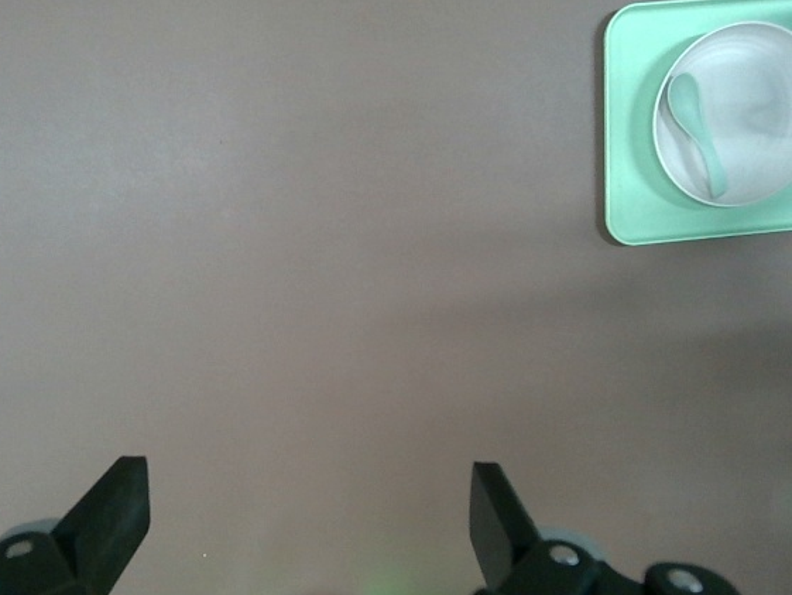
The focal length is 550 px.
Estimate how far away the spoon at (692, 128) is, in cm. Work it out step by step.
Physical size: about 15.0 cm
Edge pixels: (676, 75), (715, 199)
Size in the image = sqrt((715 - 676)^2 + (199 - 75)^2) = 130 px
Distance = focal length * physical size / size in the image = 550 * 15.0 / 130 = 63.5 cm
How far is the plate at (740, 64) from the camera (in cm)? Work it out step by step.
Physical size: about 19.4 cm
Edge pixels: (722, 28), (722, 205)
Size in the image = 205 - 28 = 177 px
Distance = focal length * physical size / size in the image = 550 * 19.4 / 177 = 60.3 cm
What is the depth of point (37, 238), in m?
0.620
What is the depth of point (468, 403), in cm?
67.4
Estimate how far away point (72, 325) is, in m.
0.639
